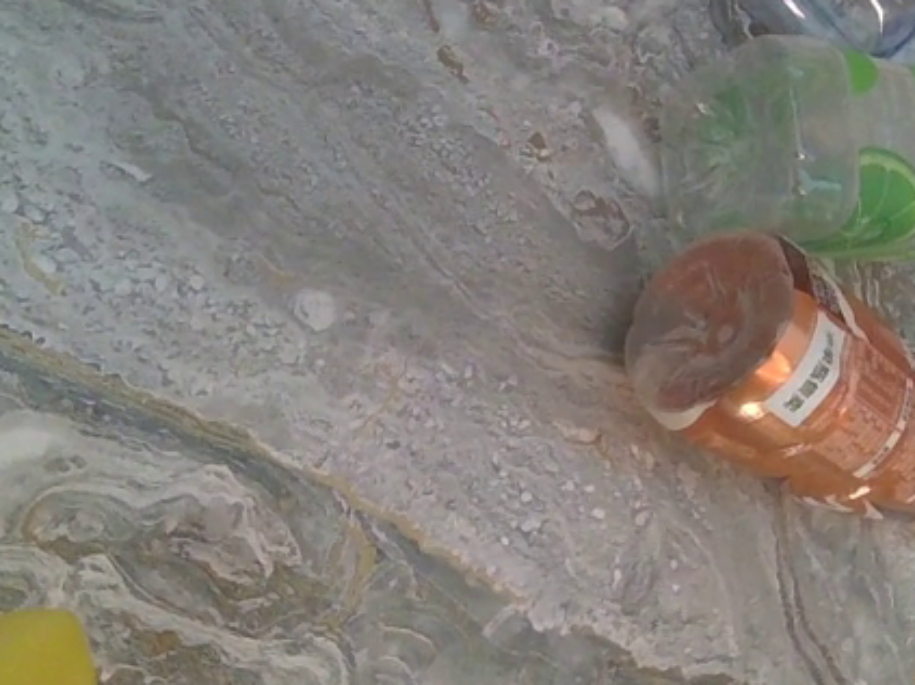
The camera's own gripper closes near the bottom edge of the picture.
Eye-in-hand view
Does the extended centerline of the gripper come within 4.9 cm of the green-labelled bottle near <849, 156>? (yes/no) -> No.
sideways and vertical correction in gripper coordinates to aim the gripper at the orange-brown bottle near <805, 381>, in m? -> Right by 0.072 m / down by 0.024 m.
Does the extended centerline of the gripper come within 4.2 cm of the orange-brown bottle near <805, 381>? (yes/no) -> No.
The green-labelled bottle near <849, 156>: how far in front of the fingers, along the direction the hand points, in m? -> 0.160 m.
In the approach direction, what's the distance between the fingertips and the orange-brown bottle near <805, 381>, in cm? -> 10.9 cm.
